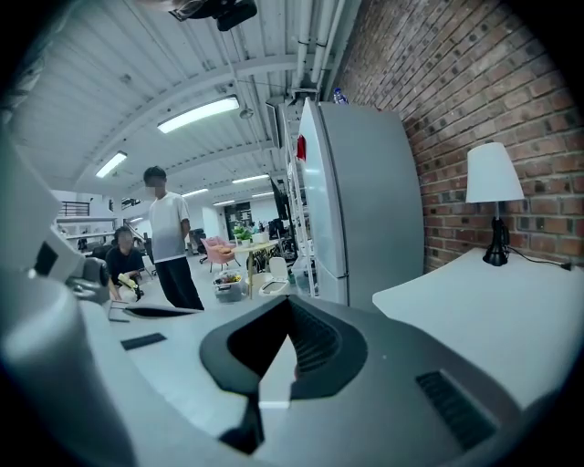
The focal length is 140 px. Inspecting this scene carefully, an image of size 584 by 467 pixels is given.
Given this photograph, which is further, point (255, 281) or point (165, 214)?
point (255, 281)

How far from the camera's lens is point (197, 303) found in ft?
3.723

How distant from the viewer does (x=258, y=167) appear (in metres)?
3.752

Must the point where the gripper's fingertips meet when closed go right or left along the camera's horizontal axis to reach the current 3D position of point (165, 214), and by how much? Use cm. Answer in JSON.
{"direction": "left", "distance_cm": 112.7}

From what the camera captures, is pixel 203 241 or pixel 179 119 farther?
pixel 203 241

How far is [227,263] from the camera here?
11.514ft

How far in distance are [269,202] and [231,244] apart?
181.0 centimetres

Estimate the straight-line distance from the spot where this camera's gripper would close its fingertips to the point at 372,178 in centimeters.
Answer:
63.7

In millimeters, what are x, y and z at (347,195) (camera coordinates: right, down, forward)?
(244, -142, 538)

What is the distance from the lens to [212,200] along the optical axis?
3891mm

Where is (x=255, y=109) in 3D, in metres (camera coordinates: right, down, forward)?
(-0.543, -2.023, 1.864)

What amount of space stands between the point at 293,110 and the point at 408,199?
1.441 meters

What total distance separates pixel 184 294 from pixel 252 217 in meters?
3.449

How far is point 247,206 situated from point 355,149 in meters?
4.160

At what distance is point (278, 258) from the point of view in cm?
128.3

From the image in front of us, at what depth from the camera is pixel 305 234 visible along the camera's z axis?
1113mm

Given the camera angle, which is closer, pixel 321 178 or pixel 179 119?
pixel 321 178

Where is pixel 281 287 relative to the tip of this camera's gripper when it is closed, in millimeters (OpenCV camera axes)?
(-51, 445, 1024)

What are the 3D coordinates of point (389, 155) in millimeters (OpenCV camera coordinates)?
(484, -357, 529)

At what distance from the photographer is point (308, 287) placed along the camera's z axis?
1289 mm

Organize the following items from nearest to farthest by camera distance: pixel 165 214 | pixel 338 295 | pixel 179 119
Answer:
pixel 338 295 < pixel 165 214 < pixel 179 119

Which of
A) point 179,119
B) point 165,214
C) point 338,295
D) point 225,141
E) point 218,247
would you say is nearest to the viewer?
point 338,295

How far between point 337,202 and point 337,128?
0.349 metres

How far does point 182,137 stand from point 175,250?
2439mm

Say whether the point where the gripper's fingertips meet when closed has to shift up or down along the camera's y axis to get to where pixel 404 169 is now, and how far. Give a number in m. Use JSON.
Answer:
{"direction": "up", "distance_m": 0.354}

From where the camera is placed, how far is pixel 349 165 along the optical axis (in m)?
0.530

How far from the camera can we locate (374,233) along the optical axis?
1.799 ft
